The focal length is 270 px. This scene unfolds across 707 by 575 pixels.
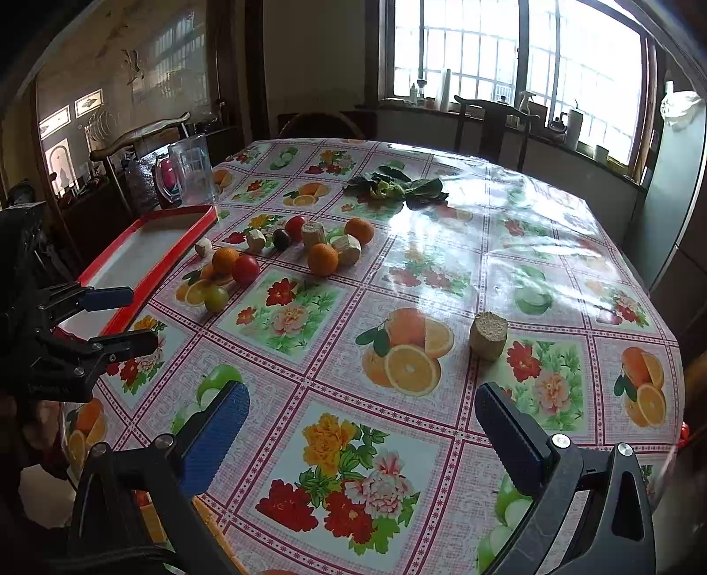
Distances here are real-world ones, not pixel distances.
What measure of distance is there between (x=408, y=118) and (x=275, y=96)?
3.366 ft

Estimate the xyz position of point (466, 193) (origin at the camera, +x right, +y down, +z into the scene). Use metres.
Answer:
(0.179, -0.188, 0.407)

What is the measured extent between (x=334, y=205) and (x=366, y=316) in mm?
234

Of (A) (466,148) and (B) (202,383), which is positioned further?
(A) (466,148)

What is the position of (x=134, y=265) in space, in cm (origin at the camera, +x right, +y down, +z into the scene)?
(-37.0, -6.5, 33.1)

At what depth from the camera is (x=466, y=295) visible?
0.269 metres

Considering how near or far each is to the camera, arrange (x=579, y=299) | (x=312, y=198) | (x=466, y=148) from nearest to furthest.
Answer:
(x=579, y=299) → (x=312, y=198) → (x=466, y=148)

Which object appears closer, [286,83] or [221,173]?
[221,173]

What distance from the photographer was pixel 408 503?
0.468 feet

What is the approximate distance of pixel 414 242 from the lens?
0.334 meters

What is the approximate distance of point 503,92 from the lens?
102.5 centimetres

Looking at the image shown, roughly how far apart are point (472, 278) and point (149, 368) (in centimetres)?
35.8

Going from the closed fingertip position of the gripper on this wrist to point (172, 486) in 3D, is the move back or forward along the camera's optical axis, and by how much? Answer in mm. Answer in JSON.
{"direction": "back", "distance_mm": 85}

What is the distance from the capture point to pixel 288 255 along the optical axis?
0.323m

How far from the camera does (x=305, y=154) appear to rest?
518 mm

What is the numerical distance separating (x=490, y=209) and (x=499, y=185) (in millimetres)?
91

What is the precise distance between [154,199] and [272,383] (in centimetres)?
89.6

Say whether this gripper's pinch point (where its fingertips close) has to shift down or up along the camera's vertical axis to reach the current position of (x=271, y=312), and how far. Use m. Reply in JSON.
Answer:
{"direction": "up", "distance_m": 0.029}

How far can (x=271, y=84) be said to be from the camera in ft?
4.658

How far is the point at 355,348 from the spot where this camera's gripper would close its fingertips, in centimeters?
10.1

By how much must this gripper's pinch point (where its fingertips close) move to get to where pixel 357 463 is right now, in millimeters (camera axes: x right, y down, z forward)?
(-3, 72, 35)

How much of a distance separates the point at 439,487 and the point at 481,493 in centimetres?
3.2

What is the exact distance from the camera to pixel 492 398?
89mm

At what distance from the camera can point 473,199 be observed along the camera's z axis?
395 millimetres

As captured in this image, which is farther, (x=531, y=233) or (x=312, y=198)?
(x=312, y=198)

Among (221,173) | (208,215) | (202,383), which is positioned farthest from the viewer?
(221,173)

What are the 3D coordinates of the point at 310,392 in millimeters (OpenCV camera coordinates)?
(-38, 68, 202)
